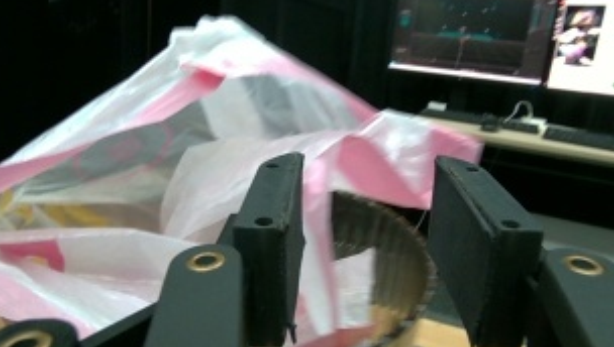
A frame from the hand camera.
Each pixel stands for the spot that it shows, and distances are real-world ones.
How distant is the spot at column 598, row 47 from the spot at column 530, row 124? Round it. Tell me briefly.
roughly 0.4 meters
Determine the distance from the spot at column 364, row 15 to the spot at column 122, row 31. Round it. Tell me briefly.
~1.1 meters
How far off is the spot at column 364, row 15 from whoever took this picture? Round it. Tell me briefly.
Estimated at 2.1 meters.
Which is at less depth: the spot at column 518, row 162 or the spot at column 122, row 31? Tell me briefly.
Should be the spot at column 122, row 31.
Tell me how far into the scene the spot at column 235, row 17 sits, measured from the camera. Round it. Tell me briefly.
1.6 meters, roughly.
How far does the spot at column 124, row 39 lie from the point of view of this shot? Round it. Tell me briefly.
Somewhere near 1.4 meters.
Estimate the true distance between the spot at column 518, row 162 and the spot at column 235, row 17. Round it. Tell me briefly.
Somewhere around 1.3 meters.
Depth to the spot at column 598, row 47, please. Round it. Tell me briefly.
Approximately 1.5 meters.
